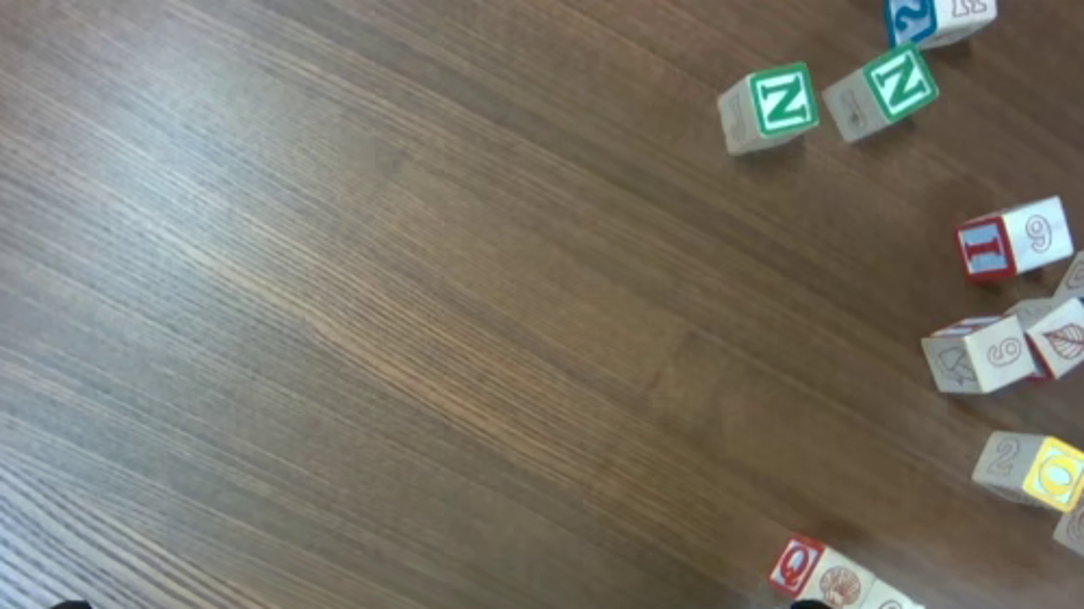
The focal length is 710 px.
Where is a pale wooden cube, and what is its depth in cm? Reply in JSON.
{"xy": [976, 350], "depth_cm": 33.3}
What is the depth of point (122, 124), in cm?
32.6
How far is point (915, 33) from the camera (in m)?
0.338
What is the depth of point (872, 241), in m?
0.359
